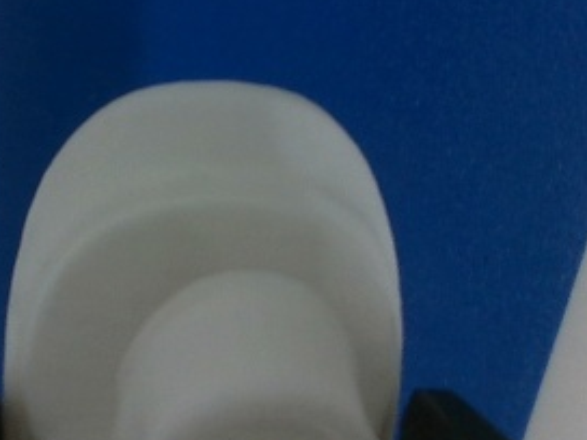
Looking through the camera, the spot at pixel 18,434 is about one hundred eleven millimetres away.
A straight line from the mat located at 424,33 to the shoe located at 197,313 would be sixty-five millimetres long.
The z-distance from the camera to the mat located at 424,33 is one hundred fifty-one millimetres.
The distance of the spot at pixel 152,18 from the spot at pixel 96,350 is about fifty-seven millimetres.
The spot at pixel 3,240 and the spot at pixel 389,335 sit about sixty-eight millimetres from each other.
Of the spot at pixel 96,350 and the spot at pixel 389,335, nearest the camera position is the spot at pixel 96,350.
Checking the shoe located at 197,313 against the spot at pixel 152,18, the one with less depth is the shoe located at 197,313.
